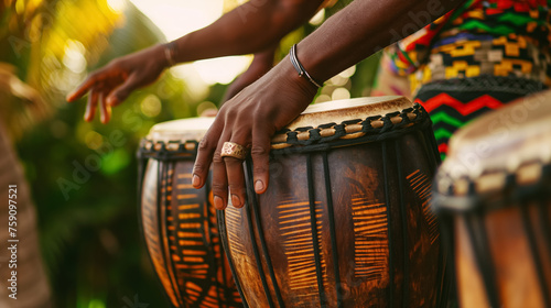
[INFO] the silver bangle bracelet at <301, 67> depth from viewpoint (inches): 36
